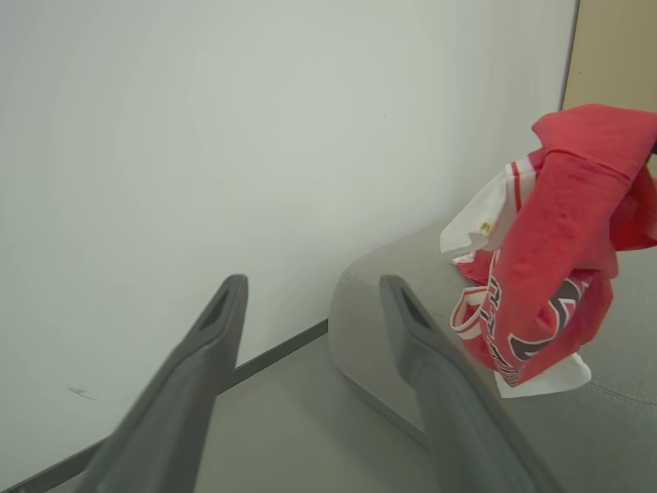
lens-to-point (259, 134) distance	69.6 cm
point (484, 266) camera range	51.8 cm
point (71, 29) distance from lens	45.4 cm
point (352, 171) minus point (42, 272) depth	38.4 cm
point (646, 349) depth (from camera)	37.8 cm
